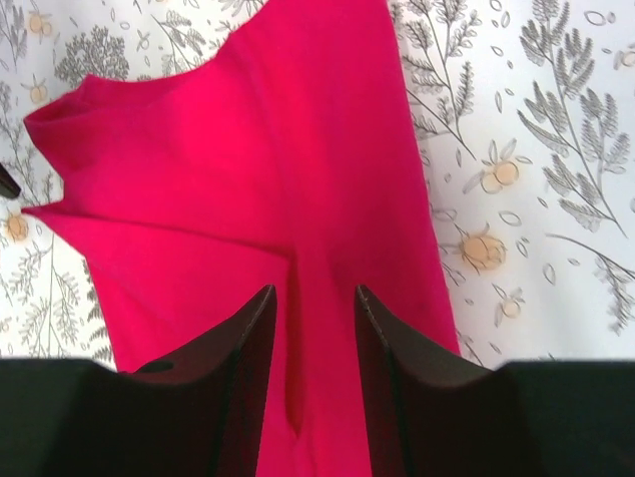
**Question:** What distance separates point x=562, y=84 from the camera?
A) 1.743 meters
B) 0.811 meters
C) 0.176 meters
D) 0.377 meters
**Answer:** C

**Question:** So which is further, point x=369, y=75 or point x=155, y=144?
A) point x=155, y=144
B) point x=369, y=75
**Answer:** A

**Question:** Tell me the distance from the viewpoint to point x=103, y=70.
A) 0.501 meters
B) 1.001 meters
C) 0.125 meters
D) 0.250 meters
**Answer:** D

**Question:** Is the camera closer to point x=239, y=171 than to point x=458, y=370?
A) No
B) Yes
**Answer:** A

